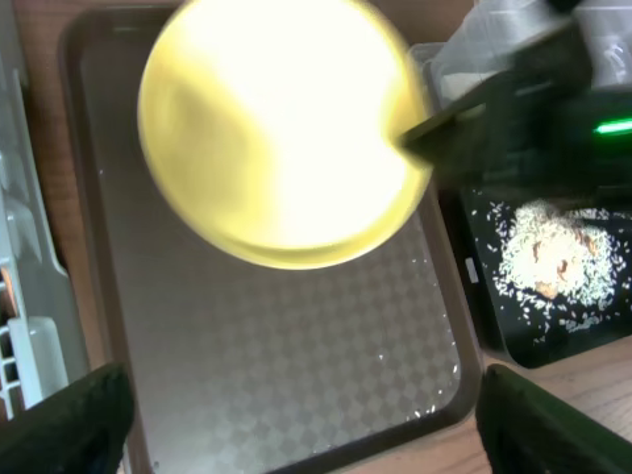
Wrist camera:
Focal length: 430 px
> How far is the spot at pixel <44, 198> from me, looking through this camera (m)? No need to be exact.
0.31 metres
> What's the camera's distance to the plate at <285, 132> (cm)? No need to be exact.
29 centimetres
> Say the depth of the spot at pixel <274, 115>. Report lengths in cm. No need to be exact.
29 centimetres
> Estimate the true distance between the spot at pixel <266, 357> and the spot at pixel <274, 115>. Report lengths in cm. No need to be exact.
19 centimetres
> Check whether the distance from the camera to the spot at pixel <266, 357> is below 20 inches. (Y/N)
Y
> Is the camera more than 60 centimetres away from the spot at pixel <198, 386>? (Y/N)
N
